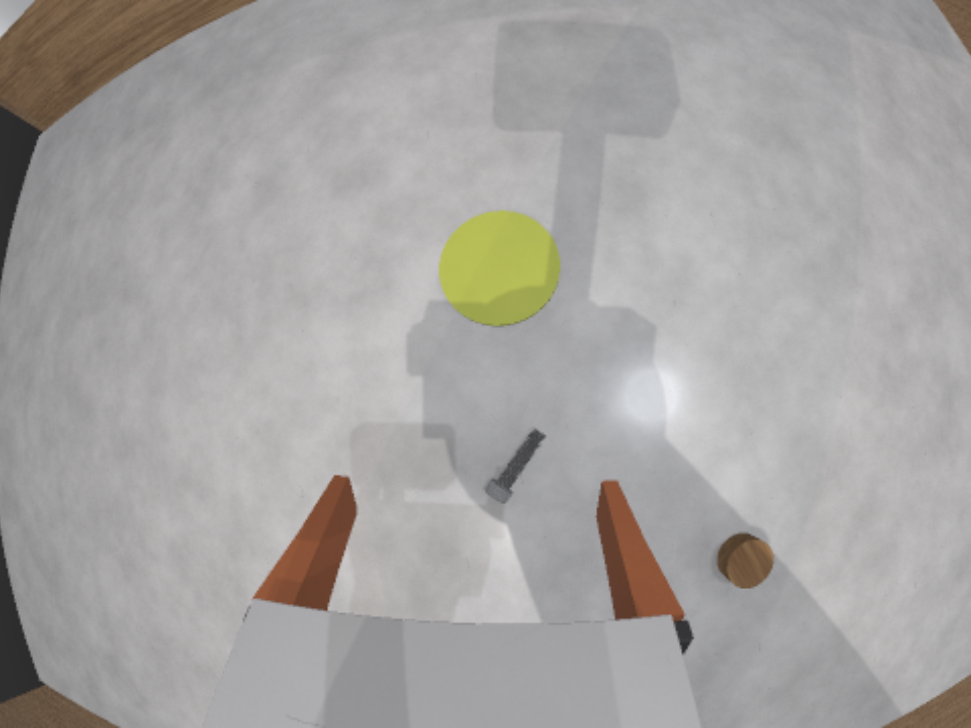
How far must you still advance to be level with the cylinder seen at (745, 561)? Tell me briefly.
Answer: 3.3 in along the approach axis.
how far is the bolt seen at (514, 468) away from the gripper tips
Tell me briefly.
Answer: I'd put it at 7.1 in.
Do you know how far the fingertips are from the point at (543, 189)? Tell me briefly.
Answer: 11.2 in in a straight line.
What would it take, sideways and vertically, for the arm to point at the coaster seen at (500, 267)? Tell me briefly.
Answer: Slide 0.2 in right and 0.5 in up.
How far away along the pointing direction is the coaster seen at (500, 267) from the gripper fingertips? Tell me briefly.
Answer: Something like 9.2 in.
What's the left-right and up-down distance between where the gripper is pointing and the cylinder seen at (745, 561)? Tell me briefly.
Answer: Shift it 7.1 in right and 6.1 in down.
